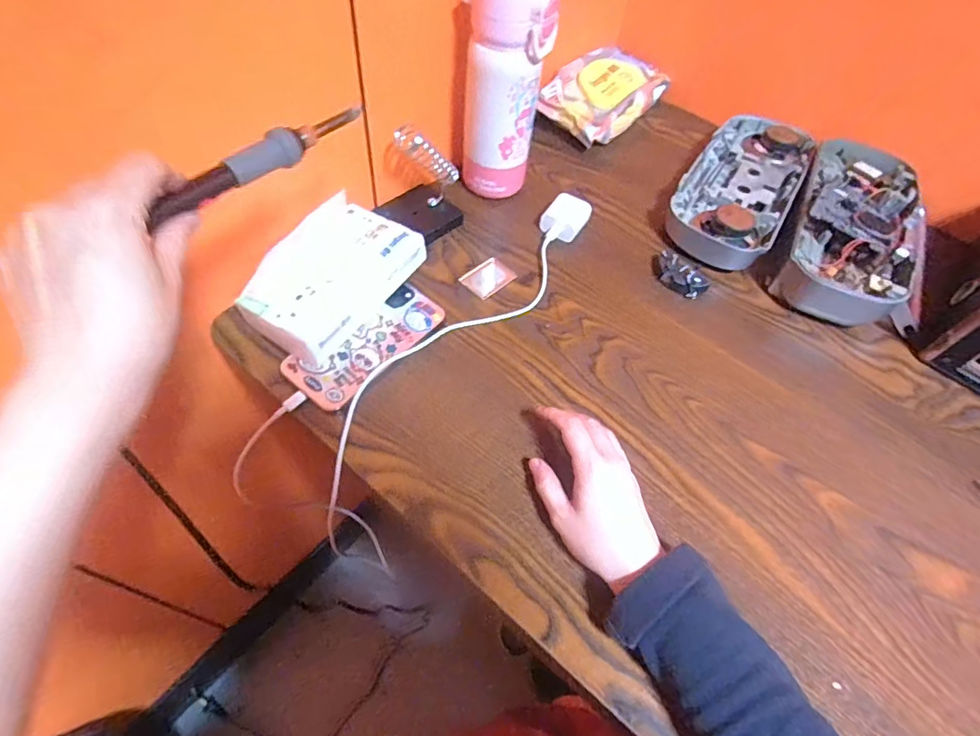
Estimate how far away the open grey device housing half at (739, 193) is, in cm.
61.5
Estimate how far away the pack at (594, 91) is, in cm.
68.6
